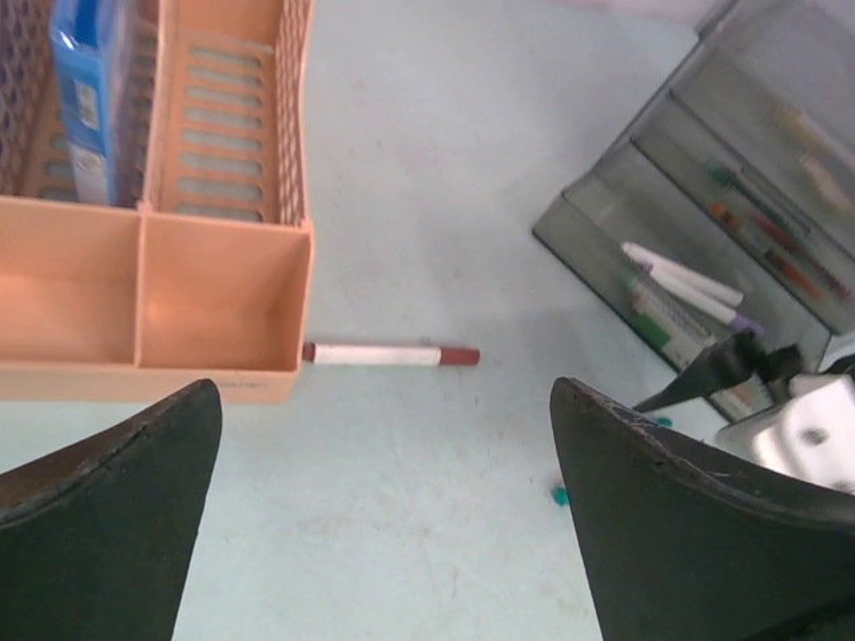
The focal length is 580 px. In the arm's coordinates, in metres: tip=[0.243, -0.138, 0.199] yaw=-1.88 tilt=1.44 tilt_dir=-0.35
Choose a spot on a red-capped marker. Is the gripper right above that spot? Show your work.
Red-capped marker: at (325, 354)
Going straight down, the gripper lands at: (271, 538)
Gap right in the picture ≈ 0.022 m
Gap up in the picture ≈ 0.110 m
Picture right, in the arm's axes = (cos(yaw), sin(yaw)) = (cos(-1.88), sin(-1.88)) = (-0.304, -0.953)
Picture up, in the arm's axes = (-sin(yaw), cos(yaw)) = (0.953, -0.304)
Move = gap right · picture right + gap up · picture up = 0.022 · (-0.304, -0.953) + 0.110 · (0.953, -0.304) = (0.098, -0.054) m
New position = tip + move = (0.243, -0.138) + (0.098, -0.054) = (0.341, -0.192) m
Length of the move = √(0.098² + (-0.054)²) = 0.112 m
Lined up (within 0.02 m)? 0.112 ≥ 0.02, so no
